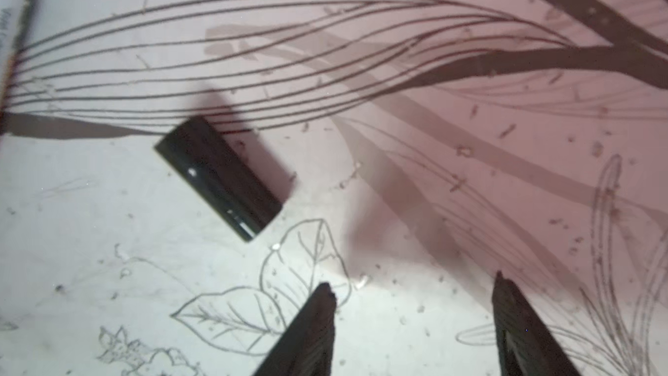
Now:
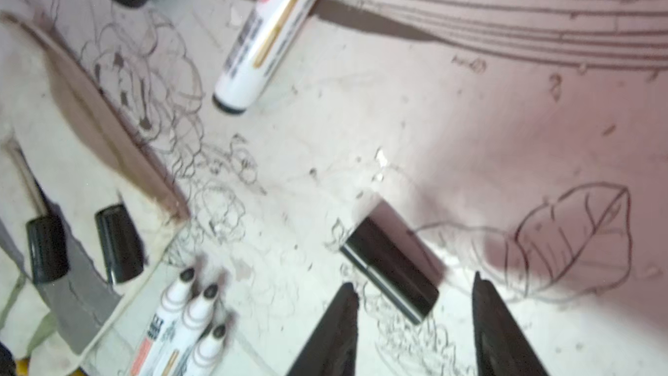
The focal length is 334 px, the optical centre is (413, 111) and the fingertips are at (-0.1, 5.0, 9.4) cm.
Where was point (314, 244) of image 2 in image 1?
[86, 361]
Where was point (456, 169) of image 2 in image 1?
[192, 244]
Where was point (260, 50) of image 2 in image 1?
out of view
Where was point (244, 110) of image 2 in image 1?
out of view
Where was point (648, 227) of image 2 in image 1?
[348, 244]
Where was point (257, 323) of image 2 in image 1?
out of view
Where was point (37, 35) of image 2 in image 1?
out of view
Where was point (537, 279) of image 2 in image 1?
[290, 318]
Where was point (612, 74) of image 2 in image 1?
[278, 132]
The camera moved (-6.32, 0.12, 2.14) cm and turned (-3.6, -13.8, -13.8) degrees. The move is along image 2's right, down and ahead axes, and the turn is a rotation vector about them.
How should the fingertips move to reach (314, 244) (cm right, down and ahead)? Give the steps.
In image 1: (86, 361)
Lens distortion: small
Without the rotation = (86, 361) rotated by (3.6, 13.8, 13.8) degrees = (188, 231)
Shift in x = 188 - 314 = -126 px
Pixels from centre = 188 - 413 = -225 px
Depth = (focal length * move right - pixels from centre * move ahead) / shift = (334 * (-6.32) - (-225) * 2.14) / (-126) = (-2110.88 - (-481.5)) / (-126) = -1629.38 / (-126) = 12.9 cm
Right of the camera ≈ -3.8 cm
Down from the camera ≈ 4.8 cm
From the fingertips = (right, down, depth) - fingertips = (-3.8, 4.8, 12.9) - (-0.1, 5.0, 9.4) = (-3.7, -0.2, 3.5) cm
Between the fingers? no
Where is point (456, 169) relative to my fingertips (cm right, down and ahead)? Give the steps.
In image 1: (192, 244)
Lens distortion: small
Without the rotation = (192, 244) rotated by (3.6, 13.8, 13.8) degrees = (277, 166)
Shift in x = 277 - 456 = -179 px
Pixels from centre = 277 - 413 = -136 px
Depth = (focal length * move right - pixels from centre * move ahead) / shift = (334 * (-6.32) - (-136) * 2.14) / (-179) = (-2110.88 - (-291.04)) / (-179) = -1819.84 / (-179) = 10.2 cm
Right of the camera = (x - centre x) * depth / focal length = (456 - 413) * 10.2 / 334 = 1.3 cm
Down from the camera = (y - centre y) * depth / focal length = (169 - 111) * 10.2 / 334 = 1.8 cm
From the fingertips = (right, down, depth) - fingertips = (1.3, 1.8, 10.2) - (-0.1, 5.0, 9.4) = (1.4, -3.2, 0.8) cm
Between the fingers? no
